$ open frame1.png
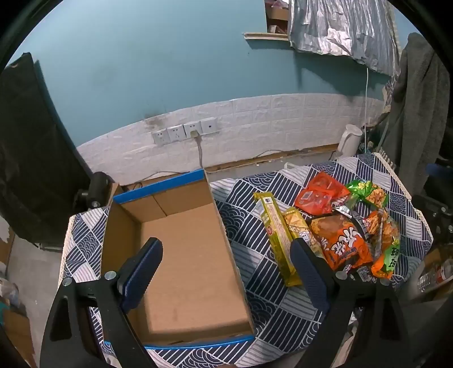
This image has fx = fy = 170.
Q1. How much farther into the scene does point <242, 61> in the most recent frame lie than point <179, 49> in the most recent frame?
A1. 8.6 centimetres farther.

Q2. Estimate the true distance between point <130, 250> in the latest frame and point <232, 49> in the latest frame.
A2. approx 81.1 centimetres

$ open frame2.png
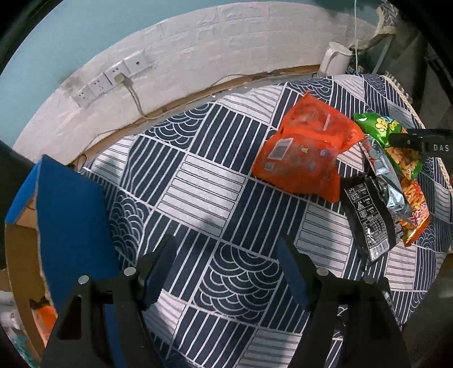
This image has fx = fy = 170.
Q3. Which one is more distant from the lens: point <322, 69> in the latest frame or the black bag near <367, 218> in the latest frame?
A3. That would be point <322, 69> in the latest frame.

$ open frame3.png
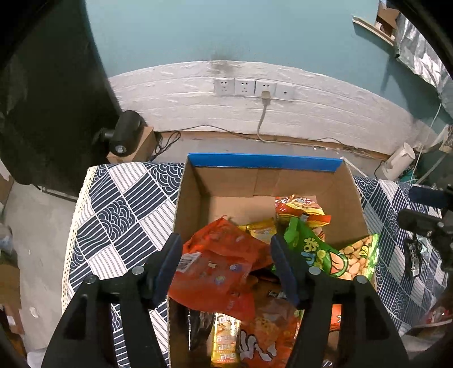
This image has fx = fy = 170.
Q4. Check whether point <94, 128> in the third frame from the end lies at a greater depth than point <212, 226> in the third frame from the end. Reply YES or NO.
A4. YES

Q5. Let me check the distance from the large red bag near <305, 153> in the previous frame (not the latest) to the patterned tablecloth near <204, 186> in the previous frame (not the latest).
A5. Straight line: 11.3 centimetres.

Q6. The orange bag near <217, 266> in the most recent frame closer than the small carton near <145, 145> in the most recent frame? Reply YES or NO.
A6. YES

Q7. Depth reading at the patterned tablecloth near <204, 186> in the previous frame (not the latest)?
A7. Roughly 18.4 centimetres.

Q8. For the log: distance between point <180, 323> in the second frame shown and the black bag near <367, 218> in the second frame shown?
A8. I'd say 22.7 centimetres.

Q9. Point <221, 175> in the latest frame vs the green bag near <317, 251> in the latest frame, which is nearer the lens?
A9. That's the green bag near <317, 251> in the latest frame.

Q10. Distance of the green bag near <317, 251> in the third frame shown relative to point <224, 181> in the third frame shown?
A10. My estimate is 16.7 centimetres.

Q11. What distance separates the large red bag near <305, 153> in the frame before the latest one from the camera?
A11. 16.3 centimetres from the camera.

